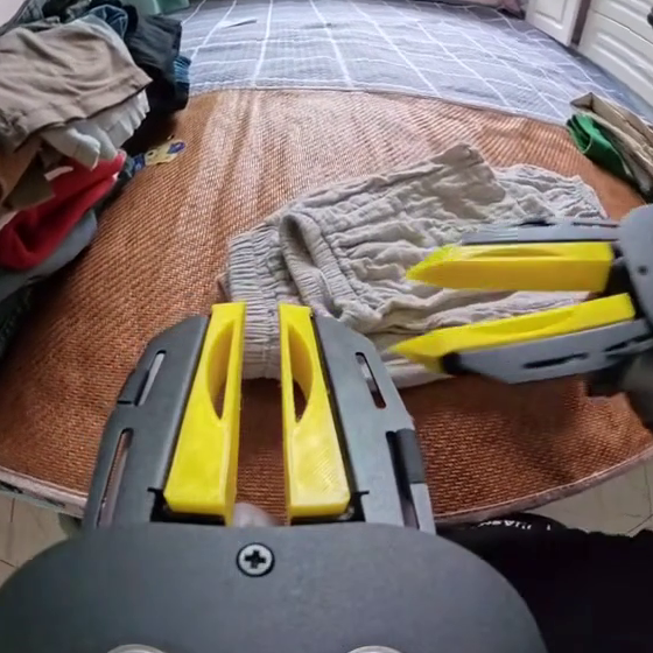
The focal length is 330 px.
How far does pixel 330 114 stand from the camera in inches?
47.32

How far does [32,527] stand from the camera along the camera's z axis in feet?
4.13

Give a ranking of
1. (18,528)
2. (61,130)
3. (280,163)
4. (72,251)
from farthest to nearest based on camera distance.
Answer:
(18,528) → (280,163) → (72,251) → (61,130)

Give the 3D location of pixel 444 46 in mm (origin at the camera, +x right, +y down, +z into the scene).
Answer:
(1103, -2235, 2030)

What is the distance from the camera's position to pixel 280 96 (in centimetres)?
126.9

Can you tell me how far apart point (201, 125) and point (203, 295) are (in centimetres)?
84.2

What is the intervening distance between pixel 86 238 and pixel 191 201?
1.050 ft

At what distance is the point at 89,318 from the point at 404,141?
1.22 meters

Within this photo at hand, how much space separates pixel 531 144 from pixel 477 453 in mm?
1471

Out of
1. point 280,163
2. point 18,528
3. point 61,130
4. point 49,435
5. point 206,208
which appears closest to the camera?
point 61,130

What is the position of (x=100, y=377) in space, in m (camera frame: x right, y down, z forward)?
(-0.463, 0.114, 0.572)

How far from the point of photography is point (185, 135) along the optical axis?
104.4cm

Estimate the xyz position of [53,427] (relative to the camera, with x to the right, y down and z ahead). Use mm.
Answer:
(-552, 224, 504)

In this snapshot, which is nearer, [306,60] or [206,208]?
[206,208]

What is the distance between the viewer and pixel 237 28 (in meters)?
2.01

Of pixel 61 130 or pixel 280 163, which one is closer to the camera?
pixel 61 130

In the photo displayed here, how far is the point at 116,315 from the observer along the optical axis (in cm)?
63.9

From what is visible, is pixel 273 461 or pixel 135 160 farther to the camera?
pixel 135 160

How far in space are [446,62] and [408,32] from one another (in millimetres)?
830

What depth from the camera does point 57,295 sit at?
0.64 meters

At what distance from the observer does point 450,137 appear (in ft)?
3.91

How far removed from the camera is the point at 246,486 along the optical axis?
0.54m

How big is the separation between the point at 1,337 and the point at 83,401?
0.29 m
